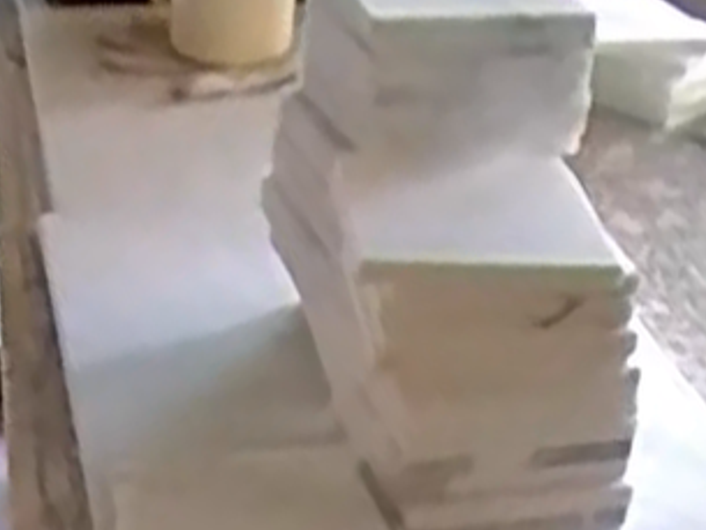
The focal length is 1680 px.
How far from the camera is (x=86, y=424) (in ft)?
2.572

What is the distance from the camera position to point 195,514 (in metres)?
0.690

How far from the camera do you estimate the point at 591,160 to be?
3.618ft

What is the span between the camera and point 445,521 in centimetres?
69.5

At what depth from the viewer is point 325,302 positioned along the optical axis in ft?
2.631

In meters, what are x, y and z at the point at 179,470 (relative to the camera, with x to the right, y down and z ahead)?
(-0.075, 0.089, 0.725)

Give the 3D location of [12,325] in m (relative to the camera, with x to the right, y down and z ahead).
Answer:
(-0.187, 0.033, 0.918)

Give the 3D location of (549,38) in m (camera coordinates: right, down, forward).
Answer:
(0.084, -0.096, 0.718)

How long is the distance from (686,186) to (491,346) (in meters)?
0.480

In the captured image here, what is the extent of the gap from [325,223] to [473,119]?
0.326 ft

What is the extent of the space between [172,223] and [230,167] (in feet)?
0.174

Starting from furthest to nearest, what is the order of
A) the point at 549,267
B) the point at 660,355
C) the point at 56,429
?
the point at 660,355, the point at 56,429, the point at 549,267

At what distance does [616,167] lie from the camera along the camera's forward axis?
3.628 ft

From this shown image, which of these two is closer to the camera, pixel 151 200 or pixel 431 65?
pixel 431 65

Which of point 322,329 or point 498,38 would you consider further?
point 322,329

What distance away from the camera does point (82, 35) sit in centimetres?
122.3

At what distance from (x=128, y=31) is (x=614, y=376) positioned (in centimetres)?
65.3

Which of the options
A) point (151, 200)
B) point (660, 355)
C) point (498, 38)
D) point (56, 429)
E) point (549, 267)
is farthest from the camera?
point (151, 200)

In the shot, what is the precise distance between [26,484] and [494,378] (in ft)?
0.772

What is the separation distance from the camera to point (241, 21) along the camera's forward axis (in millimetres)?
1169

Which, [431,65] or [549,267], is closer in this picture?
[549,267]

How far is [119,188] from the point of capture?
1.014 m
